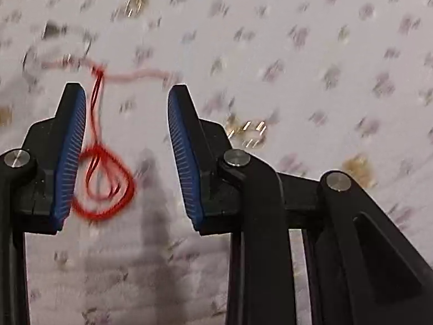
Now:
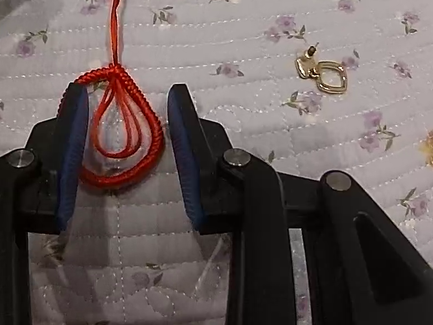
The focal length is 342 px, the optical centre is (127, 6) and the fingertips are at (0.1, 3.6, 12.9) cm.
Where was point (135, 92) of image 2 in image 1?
[114, 156]
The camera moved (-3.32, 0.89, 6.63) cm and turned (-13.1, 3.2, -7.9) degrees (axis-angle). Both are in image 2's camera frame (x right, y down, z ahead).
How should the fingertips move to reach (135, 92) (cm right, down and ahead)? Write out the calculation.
Same point in image 1: (114, 156)
Lens distortion: too large to triangulate
Depth by eye: about 12.8 cm
Right of the camera = (x - centre x) * depth / focal length = (135 - 127) * 12.8 / 342 = 0.3 cm
Down from the camera = (y - centre y) * depth / focal length = (92 - 6) * 12.8 / 342 = 3.2 cm
Offset = (right, down, depth) - fingertips = (0.3, 3.2, 12.8) - (0.1, 3.6, 12.9) = (0.2, -0.4, -0.1) cm
If I closed now, would that point be between the fingertips? yes
